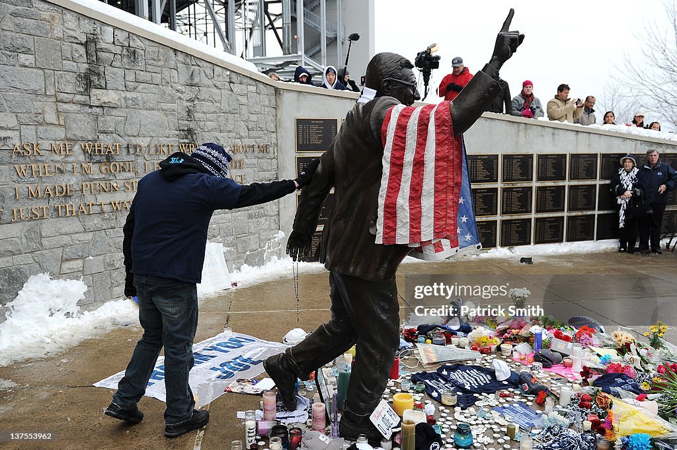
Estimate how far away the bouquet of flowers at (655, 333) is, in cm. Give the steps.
Edges: (661, 322), (654, 349)
Real size ≈ 23.3 cm
Size in pixels = √((661 − 654)² + (349 − 322)²) = 28 px
Focal length ≈ 550 px
Distance = focal length × real size / size in pixels = 550 × 23.3 / 28 = 457.7 cm
